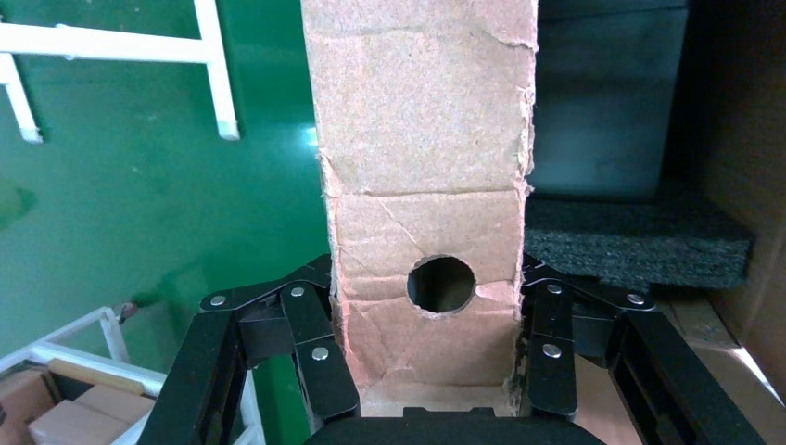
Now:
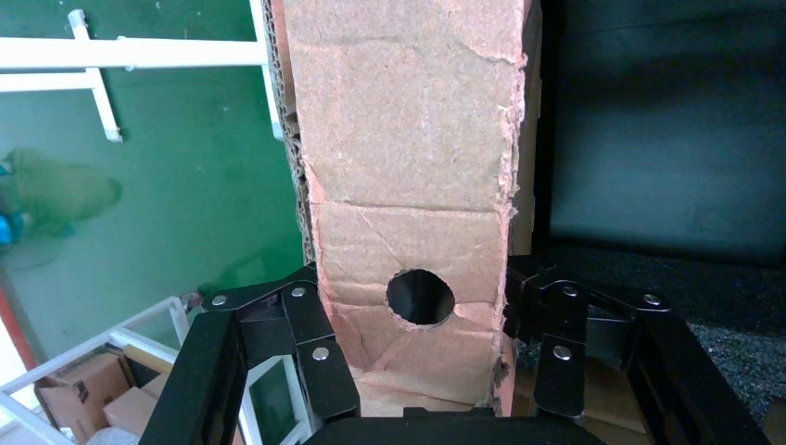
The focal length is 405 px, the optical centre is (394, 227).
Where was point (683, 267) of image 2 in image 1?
[591, 208]
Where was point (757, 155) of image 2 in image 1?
[635, 118]
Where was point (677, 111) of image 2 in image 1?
[581, 86]
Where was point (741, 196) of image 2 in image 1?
[627, 150]
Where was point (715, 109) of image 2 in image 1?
[606, 84]
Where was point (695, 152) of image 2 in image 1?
[595, 117]
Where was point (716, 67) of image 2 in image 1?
[605, 52]
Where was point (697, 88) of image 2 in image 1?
[593, 68]
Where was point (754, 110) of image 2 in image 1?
[631, 85]
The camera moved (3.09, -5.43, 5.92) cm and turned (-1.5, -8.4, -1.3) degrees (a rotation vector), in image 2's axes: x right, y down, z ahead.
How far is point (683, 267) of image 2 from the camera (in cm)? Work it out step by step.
Same point in image 1: (591, 208)
Lens distortion: small
Without the rotation = (591, 208) rotated by (1.5, 8.4, 1.3) degrees = (672, 201)
Shift in y = 201 − 267 = -66 px
Pixels from centre = 201 − 227 = -26 px
Depth = (focal length × move down − pixels from centre × move ahead) / shift = (405 × (-5.43) − (-26) × 5.92) / (-66) = (-2199.15 − (-153.92)) / (-66) = -2045.23 / (-66) = 31.0 cm
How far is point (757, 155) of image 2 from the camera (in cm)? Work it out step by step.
Same point in image 1: (635, 118)
Lens distortion: small
Without the rotation = (635, 118) rotated by (1.5, 8.4, 1.3) degrees = (729, 101)
Shift in y = 101 − 155 = -54 px
Pixels from centre = 101 − 227 = -126 px
Depth = (focal length × move down − pixels from centre × move ahead) / shift = (405 × (-5.43) − (-126) × 5.92) / (-54) = (-2199.15 − (-745.92)) / (-54) = -1453.23 / (-54) = 26.9 cm
